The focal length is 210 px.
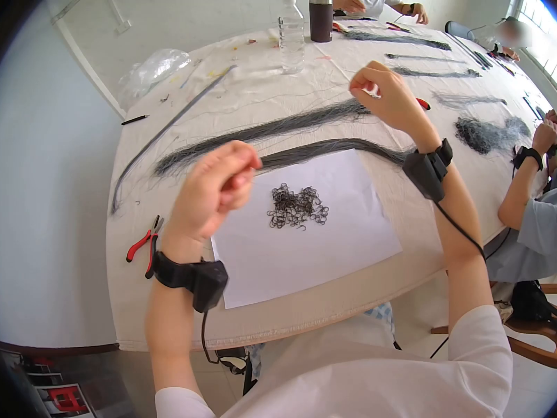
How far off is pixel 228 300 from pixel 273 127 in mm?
335

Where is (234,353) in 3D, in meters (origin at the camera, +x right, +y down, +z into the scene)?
(-0.230, 0.706, 0.859)

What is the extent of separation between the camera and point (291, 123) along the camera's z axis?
0.42m

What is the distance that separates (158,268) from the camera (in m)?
0.21

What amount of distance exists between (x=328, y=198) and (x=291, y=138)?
146 millimetres

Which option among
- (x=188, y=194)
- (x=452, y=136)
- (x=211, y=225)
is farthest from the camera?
(x=452, y=136)

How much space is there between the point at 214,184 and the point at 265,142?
23.7cm

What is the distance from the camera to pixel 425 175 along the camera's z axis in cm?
21.1

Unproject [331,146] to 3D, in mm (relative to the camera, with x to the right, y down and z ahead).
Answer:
(98, -118, 382)

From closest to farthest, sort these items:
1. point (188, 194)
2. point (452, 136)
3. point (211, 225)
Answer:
1. point (188, 194)
2. point (211, 225)
3. point (452, 136)

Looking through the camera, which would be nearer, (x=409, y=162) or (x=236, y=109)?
(x=409, y=162)

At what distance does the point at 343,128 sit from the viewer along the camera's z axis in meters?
0.40

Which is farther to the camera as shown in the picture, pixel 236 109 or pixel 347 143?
pixel 236 109

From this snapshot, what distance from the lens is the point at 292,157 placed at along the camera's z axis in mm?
388

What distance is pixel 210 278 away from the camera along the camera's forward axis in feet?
0.68

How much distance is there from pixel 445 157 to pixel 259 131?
1.131ft

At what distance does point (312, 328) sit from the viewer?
277mm

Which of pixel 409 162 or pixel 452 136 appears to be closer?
pixel 409 162

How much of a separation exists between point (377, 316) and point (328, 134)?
439mm

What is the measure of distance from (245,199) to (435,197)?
0.24 m

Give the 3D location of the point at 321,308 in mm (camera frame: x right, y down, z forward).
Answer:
(62, 149, 288)

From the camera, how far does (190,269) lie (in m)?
0.21

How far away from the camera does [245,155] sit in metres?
0.21
